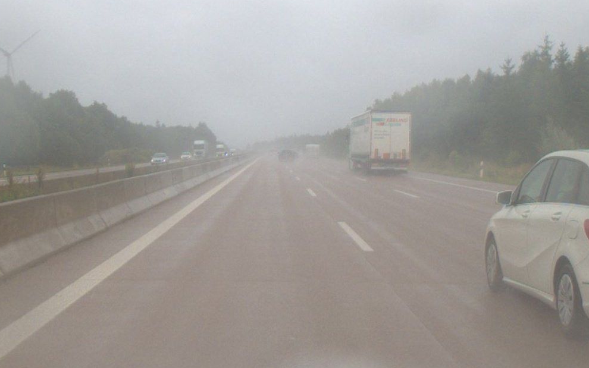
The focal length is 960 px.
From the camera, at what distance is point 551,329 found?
8270 mm

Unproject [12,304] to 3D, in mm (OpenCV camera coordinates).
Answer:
(-2772, 1126, 9459)

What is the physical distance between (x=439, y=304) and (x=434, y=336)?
1.90 metres

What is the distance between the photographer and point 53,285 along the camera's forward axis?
10.5m

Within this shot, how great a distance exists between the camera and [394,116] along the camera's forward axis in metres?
59.9

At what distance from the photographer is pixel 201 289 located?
1056 centimetres

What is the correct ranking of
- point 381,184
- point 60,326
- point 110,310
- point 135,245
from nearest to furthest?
1. point 60,326
2. point 110,310
3. point 135,245
4. point 381,184

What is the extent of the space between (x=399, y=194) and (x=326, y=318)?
51760 mm

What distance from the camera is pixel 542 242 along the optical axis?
8920mm

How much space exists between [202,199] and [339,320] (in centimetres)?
2041

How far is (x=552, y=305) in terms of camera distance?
856cm

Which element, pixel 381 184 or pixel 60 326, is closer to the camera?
pixel 60 326

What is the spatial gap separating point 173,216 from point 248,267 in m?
9.34

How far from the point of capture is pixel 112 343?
755cm

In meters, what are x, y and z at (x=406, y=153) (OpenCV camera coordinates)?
(6.97, -1.85, 59.88)

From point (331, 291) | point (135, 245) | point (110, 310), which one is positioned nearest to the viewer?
point (110, 310)

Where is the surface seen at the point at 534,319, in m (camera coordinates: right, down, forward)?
(2.20, 1.18, 8.89)

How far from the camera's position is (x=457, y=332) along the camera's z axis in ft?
26.9

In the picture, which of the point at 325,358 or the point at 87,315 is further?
the point at 87,315

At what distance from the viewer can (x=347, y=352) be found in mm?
7408

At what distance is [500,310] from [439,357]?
2.28 metres

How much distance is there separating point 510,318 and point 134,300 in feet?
12.0

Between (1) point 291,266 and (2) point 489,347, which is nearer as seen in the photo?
(2) point 489,347
